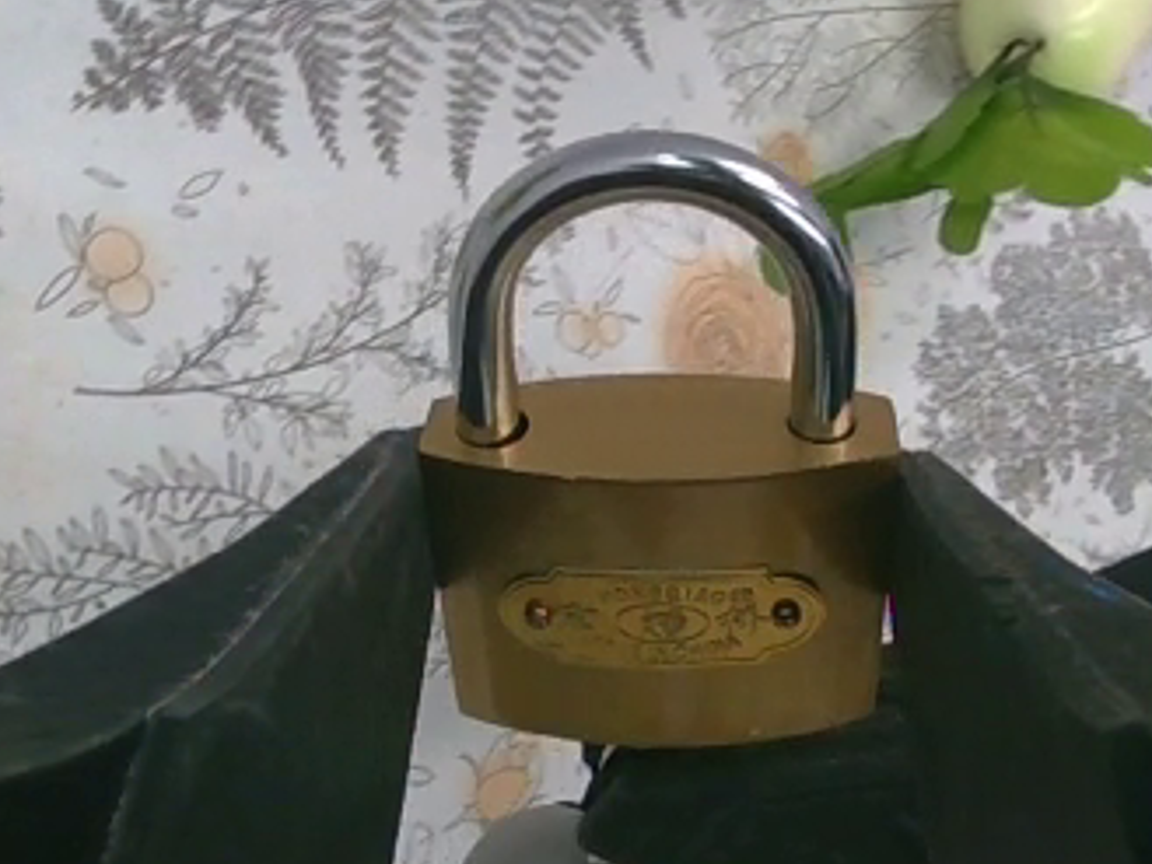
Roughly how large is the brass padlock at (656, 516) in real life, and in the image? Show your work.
Physical span ≈ 6.0 cm
Endpoints: (648, 742), (672, 133)
Apparent span = √((672 − 648)² + (742 − 133)²) = 609 px
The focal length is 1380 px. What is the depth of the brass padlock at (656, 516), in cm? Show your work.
Distance from the camera = focal length × physical span ÷ apparent span = 1380 × 6.0 ÷ 609 = 13.6 cm
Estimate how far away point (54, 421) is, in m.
0.23
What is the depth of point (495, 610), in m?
0.13
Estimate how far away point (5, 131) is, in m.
0.23
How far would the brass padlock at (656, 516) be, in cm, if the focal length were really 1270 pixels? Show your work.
Distance from the camera = focal length × physical span ÷ apparent span = 1270 × 6.0 ÷ 609 = 12.5 cm
